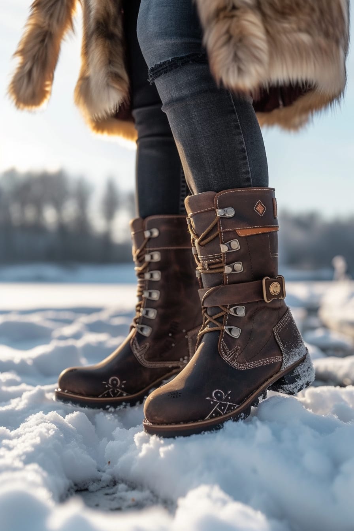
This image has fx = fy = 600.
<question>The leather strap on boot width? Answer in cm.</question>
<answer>Around 2.7 centimetres across.</answer>
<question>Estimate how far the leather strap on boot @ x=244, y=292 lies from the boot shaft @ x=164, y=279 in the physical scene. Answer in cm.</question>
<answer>Roughly 22.0 centimetres.</answer>
